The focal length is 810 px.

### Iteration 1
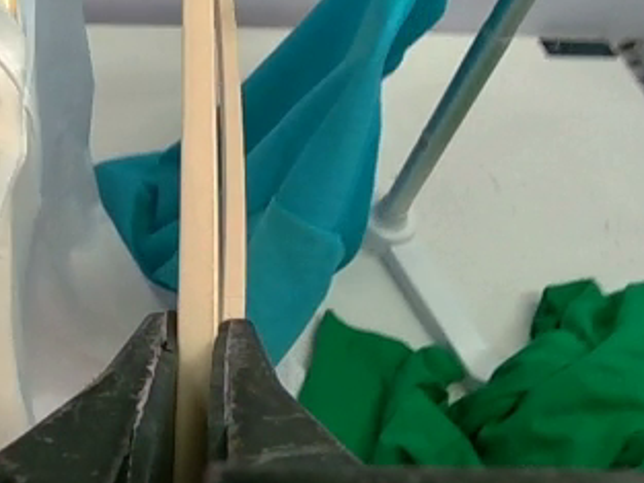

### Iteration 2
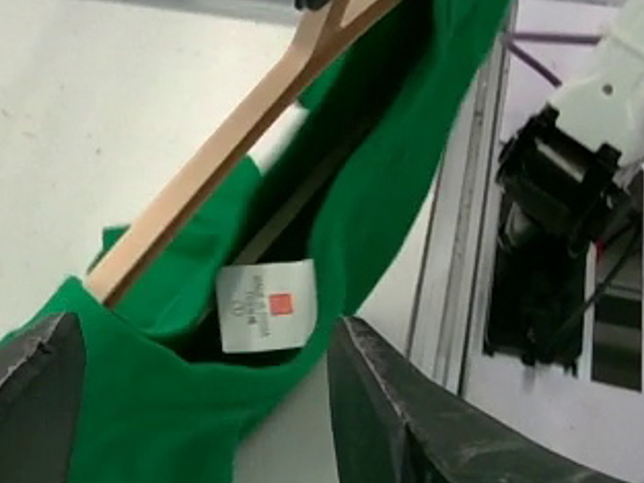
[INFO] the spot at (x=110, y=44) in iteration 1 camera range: 83.3 cm
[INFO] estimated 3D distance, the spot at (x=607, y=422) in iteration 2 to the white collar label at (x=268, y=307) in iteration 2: 40.3 cm

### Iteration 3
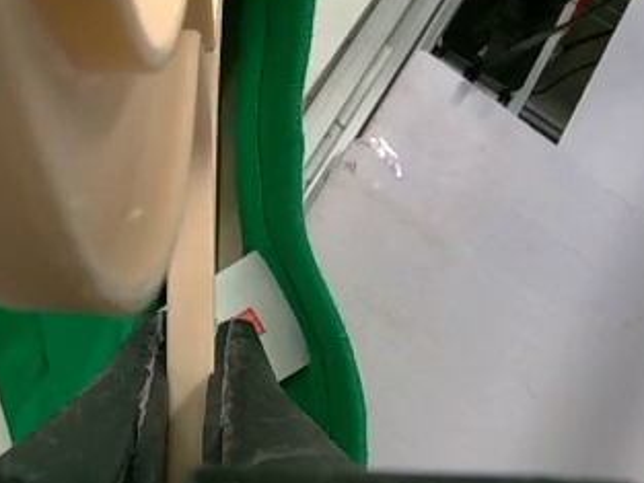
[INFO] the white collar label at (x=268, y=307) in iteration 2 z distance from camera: 28.0 cm
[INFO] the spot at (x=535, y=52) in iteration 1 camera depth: 103.2 cm
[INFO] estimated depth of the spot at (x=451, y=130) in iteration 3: 58.7 cm
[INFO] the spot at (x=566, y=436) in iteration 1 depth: 59.6 cm
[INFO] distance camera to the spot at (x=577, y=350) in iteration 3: 57.2 cm
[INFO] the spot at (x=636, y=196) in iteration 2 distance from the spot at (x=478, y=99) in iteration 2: 16.1 cm
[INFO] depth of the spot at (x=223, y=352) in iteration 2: 28.4 cm
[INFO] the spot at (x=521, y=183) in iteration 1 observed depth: 88.5 cm
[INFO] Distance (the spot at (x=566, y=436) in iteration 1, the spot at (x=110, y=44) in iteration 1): 57.8 cm
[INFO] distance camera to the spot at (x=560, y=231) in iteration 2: 56.3 cm
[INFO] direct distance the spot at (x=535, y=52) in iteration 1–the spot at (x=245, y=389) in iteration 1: 100.0 cm
